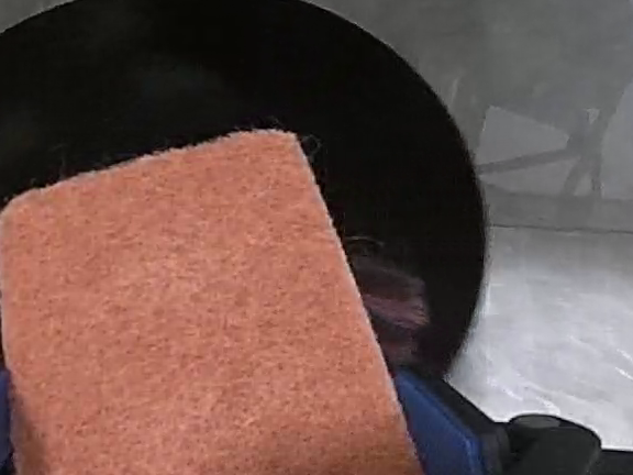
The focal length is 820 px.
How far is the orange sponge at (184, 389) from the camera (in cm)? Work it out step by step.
Real span ≈ 6.1 cm
Edges: (15, 432), (375, 341)
Span in the image = √((375 − 15)² + (432 − 341)²) = 371 px
Depth = focal length × real span / span in the image = 820 × 6.1 / 371 = 13.5 cm
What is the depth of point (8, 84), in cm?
33.3
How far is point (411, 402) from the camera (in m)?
0.121
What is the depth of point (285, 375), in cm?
12.8
